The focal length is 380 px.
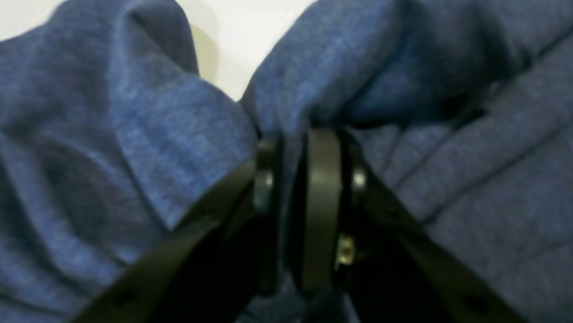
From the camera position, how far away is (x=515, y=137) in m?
0.134

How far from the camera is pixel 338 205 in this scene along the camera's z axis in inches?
3.74

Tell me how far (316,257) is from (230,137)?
0.054m

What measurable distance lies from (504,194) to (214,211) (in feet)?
0.354

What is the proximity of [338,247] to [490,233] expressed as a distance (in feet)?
0.221

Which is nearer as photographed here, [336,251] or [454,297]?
[454,297]

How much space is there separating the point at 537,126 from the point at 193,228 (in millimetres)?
128

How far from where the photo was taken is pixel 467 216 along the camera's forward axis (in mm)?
133

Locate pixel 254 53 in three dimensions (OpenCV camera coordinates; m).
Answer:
(-0.015, -0.053, 0.188)

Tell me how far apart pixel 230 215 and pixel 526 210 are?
4.30 inches

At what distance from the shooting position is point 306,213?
0.310ft

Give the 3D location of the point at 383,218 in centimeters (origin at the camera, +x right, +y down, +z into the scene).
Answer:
(2.2, 1.3, 8.3)

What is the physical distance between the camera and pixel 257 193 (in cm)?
9.4

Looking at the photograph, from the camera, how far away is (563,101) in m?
0.135

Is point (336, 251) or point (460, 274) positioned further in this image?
point (336, 251)

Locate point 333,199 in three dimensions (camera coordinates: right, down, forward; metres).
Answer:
(0.012, 0.010, 0.095)

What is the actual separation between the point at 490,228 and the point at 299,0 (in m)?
0.141

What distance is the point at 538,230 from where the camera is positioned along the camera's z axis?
0.422ft

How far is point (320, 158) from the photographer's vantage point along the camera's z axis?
0.098 m

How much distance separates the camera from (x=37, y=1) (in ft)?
0.671
